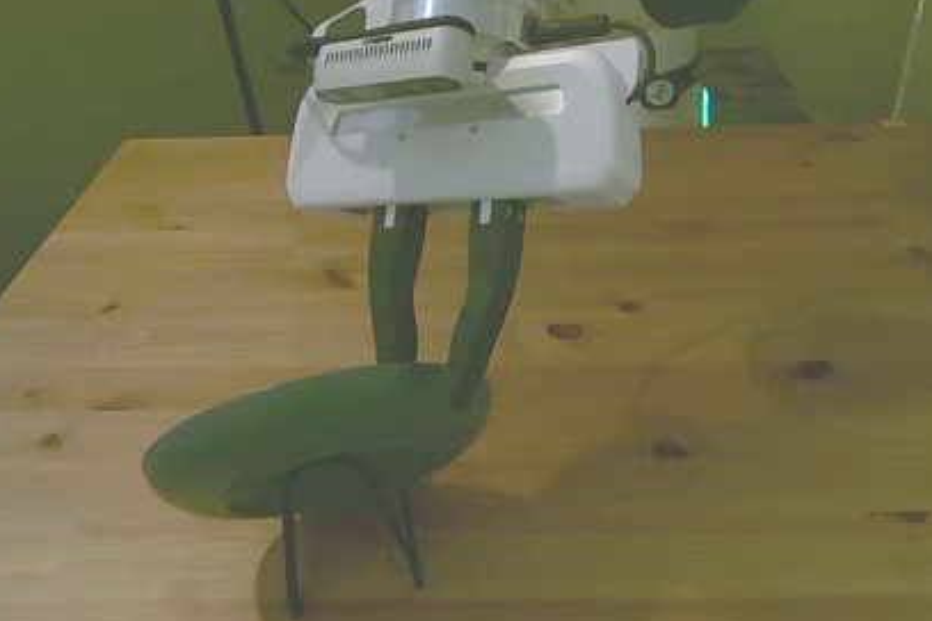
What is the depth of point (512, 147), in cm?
42.9
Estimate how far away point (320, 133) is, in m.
0.493
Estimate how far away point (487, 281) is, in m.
0.426
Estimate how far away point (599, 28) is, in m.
0.439
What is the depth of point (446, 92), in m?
0.461
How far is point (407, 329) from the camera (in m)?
0.460
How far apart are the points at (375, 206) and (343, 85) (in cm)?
7.2
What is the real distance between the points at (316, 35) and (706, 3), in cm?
21.8
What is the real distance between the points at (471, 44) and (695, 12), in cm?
13.5
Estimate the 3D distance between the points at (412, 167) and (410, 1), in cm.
8.4
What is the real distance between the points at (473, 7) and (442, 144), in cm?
7.0
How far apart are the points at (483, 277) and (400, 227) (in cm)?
5.8
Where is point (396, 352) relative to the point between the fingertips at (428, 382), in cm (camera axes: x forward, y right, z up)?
1.1, -1.7, 1.3
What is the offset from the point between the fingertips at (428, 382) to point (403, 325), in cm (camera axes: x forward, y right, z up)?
1.6, -1.5, 2.6
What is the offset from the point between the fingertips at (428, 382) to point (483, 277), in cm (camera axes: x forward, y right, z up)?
-1.3, 2.8, 5.3
